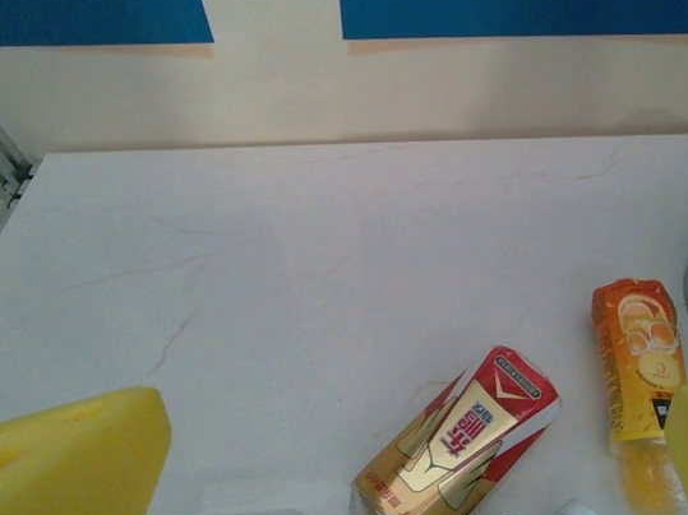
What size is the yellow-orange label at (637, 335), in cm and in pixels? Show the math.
Actual span ≈ 11.7 cm
Edges: (629, 280), (653, 437)
Apparent span = √((653 − 629)² + (437 − 280)²) = 159 px
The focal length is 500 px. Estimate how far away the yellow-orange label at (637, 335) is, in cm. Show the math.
Depth = focal length × actual span ÷ apparent span = 500 × 11.7 ÷ 159 = 36.8 cm
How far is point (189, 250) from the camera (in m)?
0.481
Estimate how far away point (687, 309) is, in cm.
44.9
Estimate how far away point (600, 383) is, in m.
0.404
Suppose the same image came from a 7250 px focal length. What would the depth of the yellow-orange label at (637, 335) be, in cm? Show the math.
Depth = focal length × actual span ÷ apparent span = 7250 × 11.7 ÷ 159 = 533.5 cm
